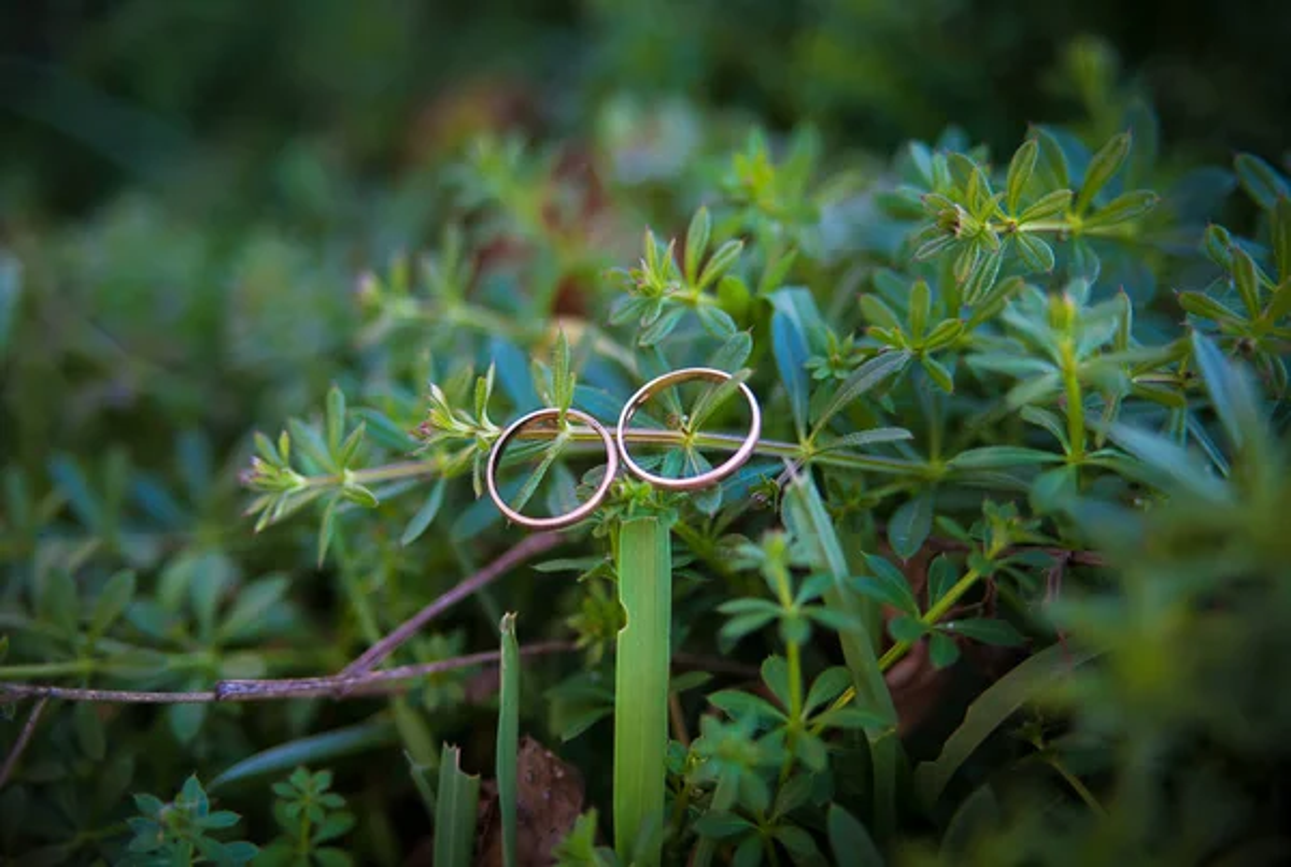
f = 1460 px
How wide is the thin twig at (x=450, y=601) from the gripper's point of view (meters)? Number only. 0.002
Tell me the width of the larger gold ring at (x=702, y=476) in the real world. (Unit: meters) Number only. 0.021
